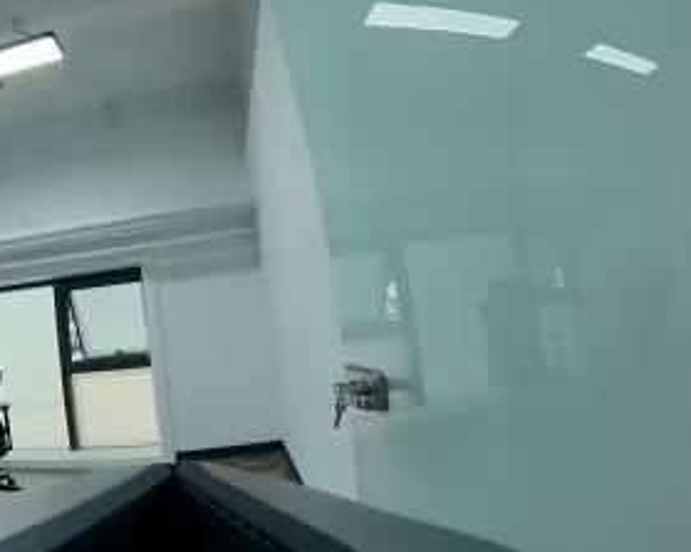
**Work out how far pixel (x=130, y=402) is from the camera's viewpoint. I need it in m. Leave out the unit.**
2.68

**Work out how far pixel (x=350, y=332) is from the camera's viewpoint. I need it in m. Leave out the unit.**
0.84

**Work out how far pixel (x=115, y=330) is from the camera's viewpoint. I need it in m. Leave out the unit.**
2.69

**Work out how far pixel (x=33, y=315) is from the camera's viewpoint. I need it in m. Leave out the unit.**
2.44

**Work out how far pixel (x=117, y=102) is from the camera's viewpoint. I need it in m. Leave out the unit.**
2.61

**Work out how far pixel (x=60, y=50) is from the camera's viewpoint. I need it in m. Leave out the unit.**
1.40

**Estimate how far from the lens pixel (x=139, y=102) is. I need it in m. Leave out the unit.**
2.70

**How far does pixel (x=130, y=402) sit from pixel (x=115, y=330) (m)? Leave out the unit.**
0.64

